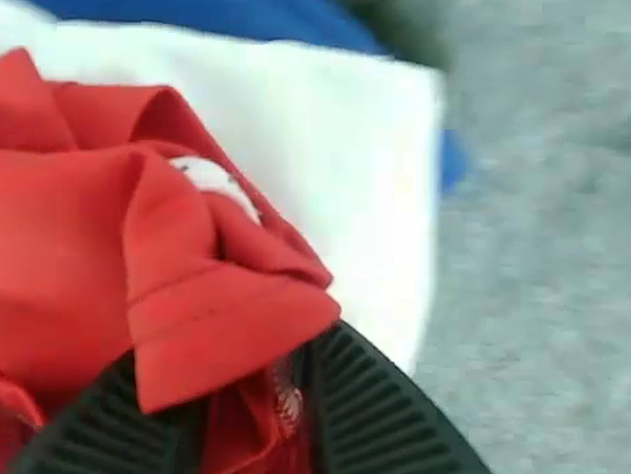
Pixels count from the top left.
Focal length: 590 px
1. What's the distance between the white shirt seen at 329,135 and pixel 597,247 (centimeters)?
Around 13.0 cm
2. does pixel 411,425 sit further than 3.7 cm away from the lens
Yes
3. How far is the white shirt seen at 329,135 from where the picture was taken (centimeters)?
Around 13.3 cm
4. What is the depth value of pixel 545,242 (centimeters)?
Around 21.4 cm
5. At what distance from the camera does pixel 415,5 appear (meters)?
Around 0.192 m
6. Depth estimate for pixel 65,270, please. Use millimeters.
Around 96 mm
